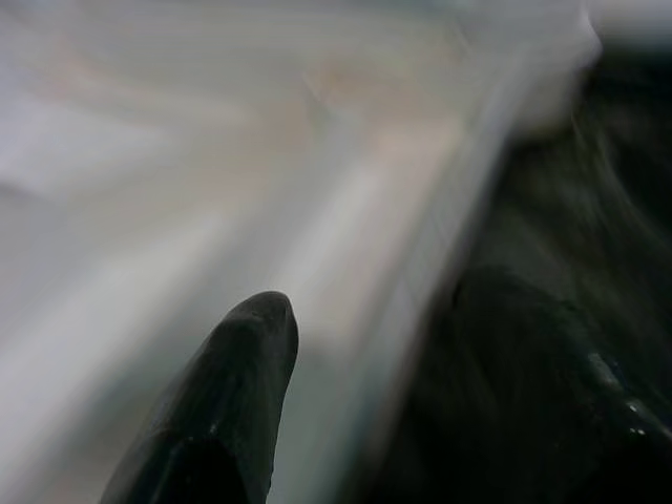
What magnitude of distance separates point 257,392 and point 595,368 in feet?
0.167

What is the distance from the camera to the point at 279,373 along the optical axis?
0.260 ft

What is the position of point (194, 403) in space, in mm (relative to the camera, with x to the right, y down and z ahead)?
(-20, 21, 59)

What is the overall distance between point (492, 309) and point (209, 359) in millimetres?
53

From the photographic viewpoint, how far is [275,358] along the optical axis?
0.255 feet

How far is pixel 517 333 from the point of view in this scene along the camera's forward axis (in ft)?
0.245

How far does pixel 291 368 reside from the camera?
3.69 inches

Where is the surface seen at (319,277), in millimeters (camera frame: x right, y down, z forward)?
(-7, 9, 144)

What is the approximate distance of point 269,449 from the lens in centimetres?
7.2

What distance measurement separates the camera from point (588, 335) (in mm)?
66

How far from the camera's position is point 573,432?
60 mm

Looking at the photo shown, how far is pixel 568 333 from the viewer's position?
0.220ft

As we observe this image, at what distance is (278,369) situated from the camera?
78 millimetres

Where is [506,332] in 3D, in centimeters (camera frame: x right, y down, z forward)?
(3.1, 1.5, 7.8)
